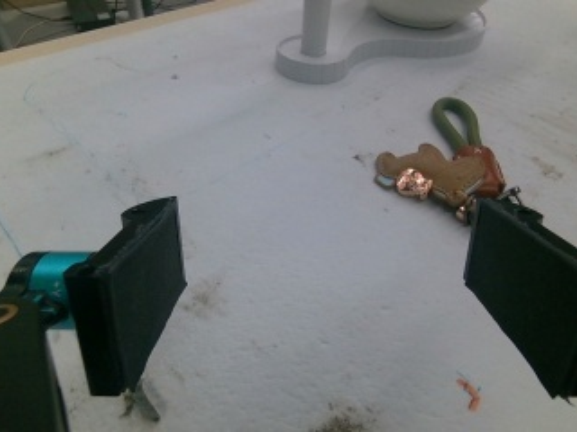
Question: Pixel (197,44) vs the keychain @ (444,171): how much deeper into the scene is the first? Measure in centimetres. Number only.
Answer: 12.6

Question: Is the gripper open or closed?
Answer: The gripper is open.

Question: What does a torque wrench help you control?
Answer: How tightly a bolt is turned

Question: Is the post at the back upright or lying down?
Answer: Upright

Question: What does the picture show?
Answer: A gripper's two black jaws above a scuffed white surface, with a brown keychain with a green loop to the right and a pale stand holding a bowl-like object at the back.

